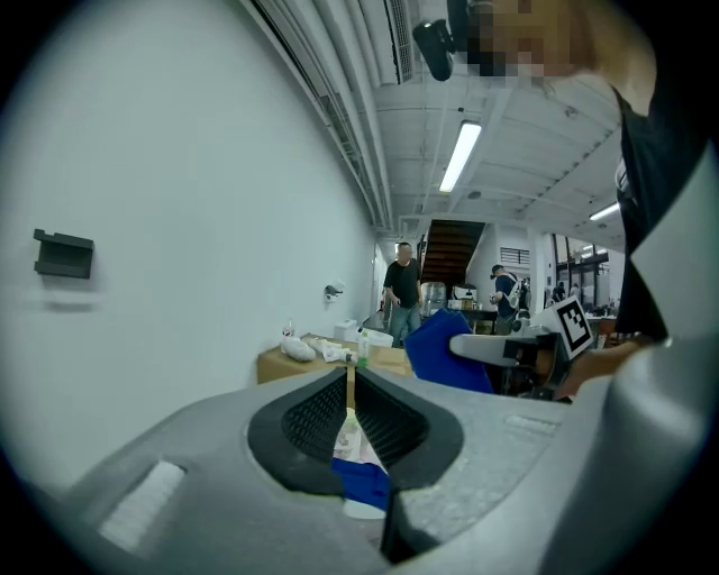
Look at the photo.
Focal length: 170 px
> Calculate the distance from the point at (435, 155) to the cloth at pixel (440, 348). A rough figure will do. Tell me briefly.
Close to 2.4 m.
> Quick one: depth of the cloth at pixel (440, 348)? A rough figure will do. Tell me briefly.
About 0.2 m.
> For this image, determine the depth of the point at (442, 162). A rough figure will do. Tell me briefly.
The camera is 1.9 m from the point at (442, 162).
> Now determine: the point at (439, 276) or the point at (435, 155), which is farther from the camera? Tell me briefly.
The point at (439, 276).
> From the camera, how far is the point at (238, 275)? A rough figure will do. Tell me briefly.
Roughly 0.7 m.
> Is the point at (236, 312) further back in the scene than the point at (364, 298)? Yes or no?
No.
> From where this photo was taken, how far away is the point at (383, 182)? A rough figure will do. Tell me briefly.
The depth is 2.1 m.
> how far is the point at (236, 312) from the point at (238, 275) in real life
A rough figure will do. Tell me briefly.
Best guess: 0.2 m.
